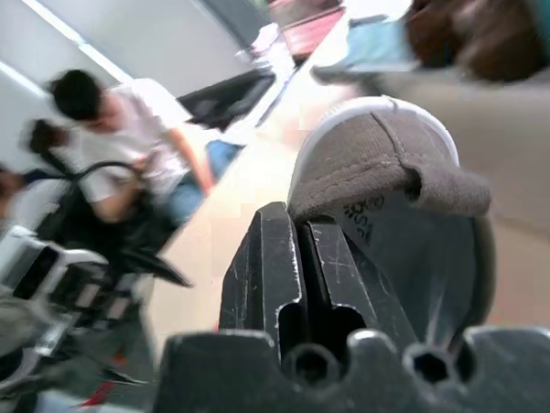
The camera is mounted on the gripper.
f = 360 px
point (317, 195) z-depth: 87 millimeters.
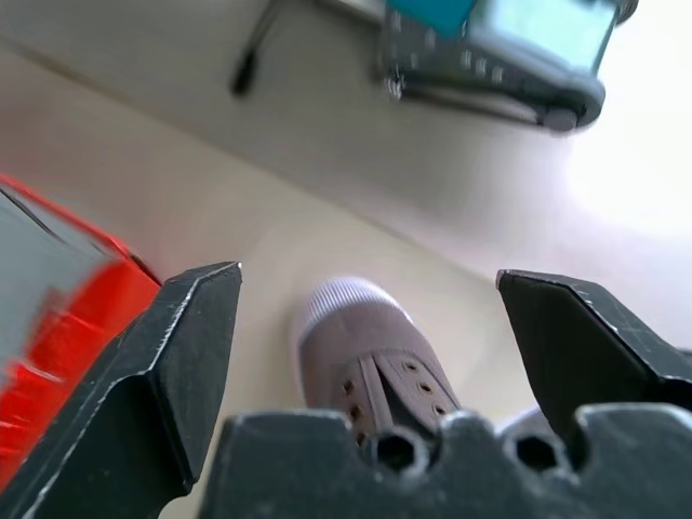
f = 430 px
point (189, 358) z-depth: 69 millimeters.
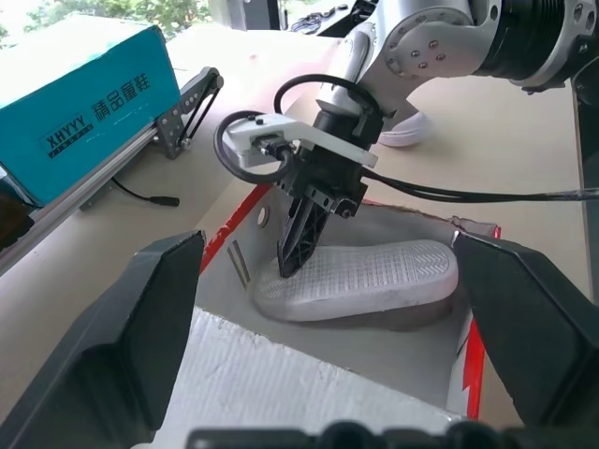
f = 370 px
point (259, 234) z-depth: 326 millimeters.
